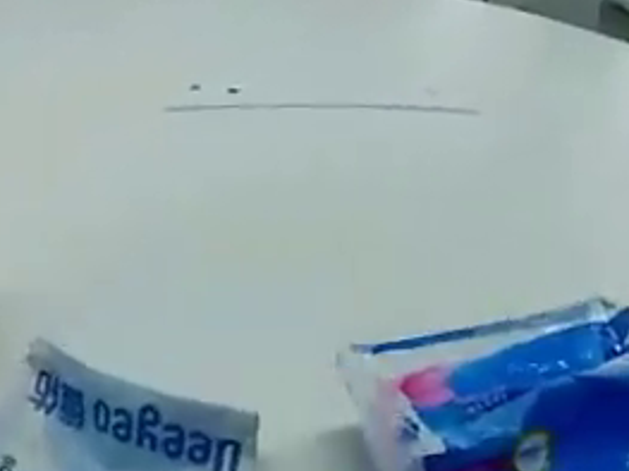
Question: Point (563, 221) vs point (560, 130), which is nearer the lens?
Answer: Of point (563, 221) and point (560, 130), the lower depth value goes to point (563, 221).

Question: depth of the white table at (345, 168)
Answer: The camera depth at the white table at (345, 168) is 348 millimetres.

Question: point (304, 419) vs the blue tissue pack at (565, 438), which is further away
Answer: When point (304, 419) and the blue tissue pack at (565, 438) are compared by camera distance, the farther is point (304, 419).

